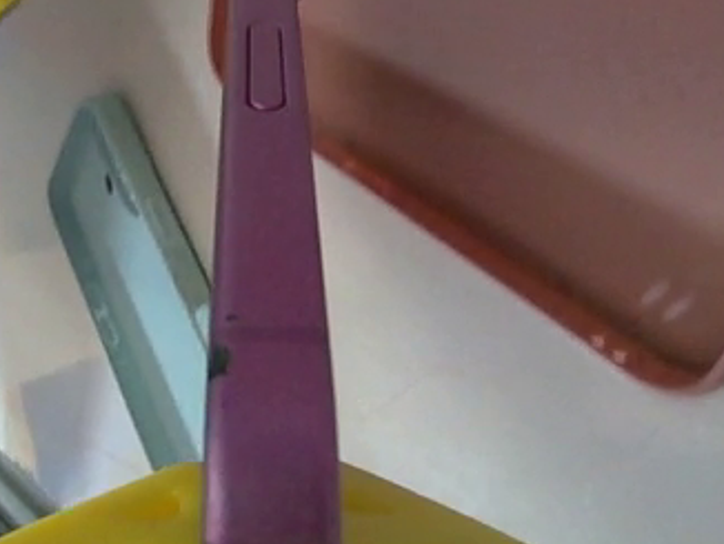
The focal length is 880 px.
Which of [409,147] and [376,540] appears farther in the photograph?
[409,147]

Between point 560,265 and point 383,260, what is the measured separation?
0.05 metres

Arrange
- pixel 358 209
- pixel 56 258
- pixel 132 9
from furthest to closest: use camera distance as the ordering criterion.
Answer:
pixel 56 258 > pixel 132 9 > pixel 358 209

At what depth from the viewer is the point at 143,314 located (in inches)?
12.01

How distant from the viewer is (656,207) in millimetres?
155

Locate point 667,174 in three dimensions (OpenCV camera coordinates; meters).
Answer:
(0.050, -0.017, 0.152)

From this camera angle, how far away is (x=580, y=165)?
163 mm

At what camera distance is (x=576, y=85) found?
160mm

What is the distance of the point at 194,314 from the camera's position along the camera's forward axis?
26.8 centimetres

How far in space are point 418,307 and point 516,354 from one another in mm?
27

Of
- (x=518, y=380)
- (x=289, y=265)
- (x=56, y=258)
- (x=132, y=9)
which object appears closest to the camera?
(x=289, y=265)

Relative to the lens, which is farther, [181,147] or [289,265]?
[181,147]

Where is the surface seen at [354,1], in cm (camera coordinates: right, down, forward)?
(-0.2, -6.2, 19.6)

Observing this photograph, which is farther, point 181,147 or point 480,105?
point 181,147

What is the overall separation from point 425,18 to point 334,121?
1.51 inches

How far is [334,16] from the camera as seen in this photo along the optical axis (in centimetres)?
20.2

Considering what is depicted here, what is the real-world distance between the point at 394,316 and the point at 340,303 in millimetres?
19

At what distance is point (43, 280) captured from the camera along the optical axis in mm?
378

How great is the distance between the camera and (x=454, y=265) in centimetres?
19.2

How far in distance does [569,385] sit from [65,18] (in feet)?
0.75

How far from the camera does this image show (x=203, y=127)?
253mm

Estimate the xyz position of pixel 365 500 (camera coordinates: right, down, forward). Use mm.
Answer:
(0, 21, 85)

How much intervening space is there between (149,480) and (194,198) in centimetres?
18.8
